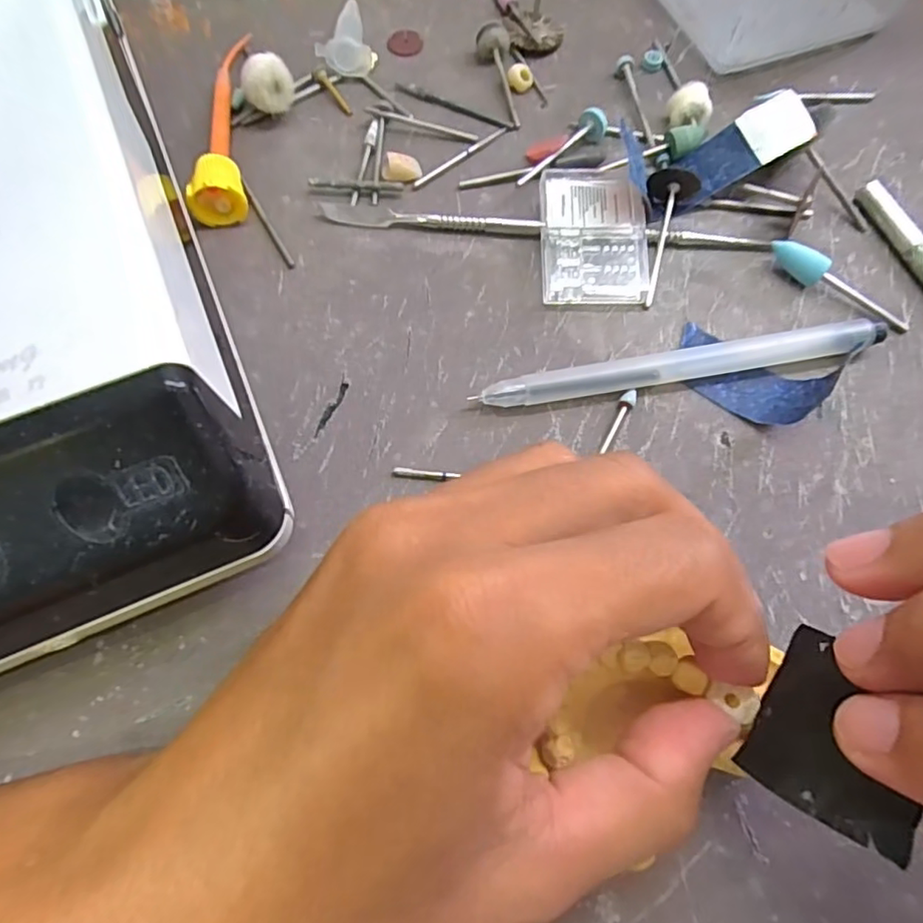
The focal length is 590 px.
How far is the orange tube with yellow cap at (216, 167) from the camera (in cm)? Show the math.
Edge pixels: (235, 43), (233, 226)
True size across the line of sight ≈ 6.4 cm
Size in the image = √((235 - 233)² + (226 - 43)²) = 183 px
Distance = focal length · true size / size in the image = 590 · 6.4 / 183 = 20.6 cm
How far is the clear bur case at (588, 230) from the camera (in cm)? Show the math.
Edge pixels: (592, 172), (592, 306)
True size across the line of sight ≈ 4.4 cm
Size in the image = 306 - 172 = 134 px
Distance = focal length · true size / size in the image = 590 · 4.4 / 134 = 19.4 cm
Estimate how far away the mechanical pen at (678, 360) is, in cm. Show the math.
Edge pixels: (471, 400), (888, 331)
True size across the line of sight ≈ 12.9 cm
Size in the image = √((888 - 471)² + (400 - 331)²) = 423 px
Distance = focal length · true size / size in the image = 590 · 12.9 / 423 = 18.0 cm
